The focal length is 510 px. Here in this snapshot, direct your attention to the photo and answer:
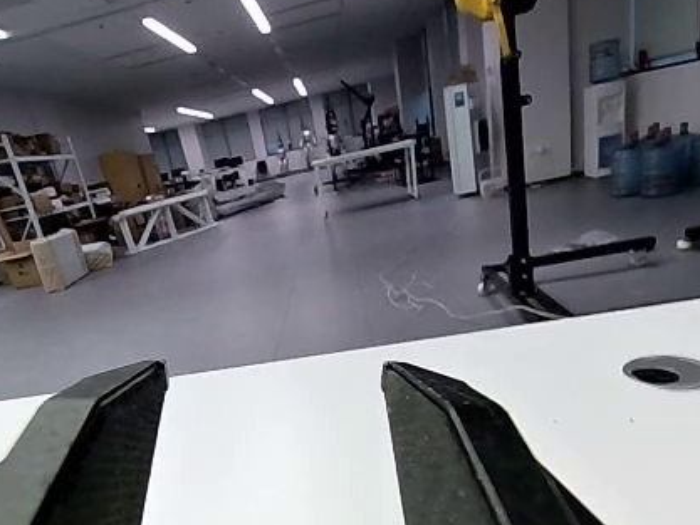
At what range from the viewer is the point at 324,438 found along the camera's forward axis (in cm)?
37.4

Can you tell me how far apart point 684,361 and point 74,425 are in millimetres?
456

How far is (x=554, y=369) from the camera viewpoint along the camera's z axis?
429 millimetres

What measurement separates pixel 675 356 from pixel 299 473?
306 millimetres

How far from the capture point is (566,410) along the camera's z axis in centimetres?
37.1

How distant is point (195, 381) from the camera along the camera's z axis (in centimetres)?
51.7

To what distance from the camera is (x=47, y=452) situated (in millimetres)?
58

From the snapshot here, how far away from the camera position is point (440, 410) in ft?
0.243

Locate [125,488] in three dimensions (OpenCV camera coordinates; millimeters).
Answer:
(-34, 35, 71)

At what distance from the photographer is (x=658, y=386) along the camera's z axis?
38.6 centimetres

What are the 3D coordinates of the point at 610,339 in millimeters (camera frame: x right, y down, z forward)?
(222, 69, 466)

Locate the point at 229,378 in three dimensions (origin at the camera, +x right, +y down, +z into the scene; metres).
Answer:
(-0.127, 0.121, 0.514)

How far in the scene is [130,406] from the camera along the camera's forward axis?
75mm

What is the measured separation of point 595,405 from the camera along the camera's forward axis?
372mm
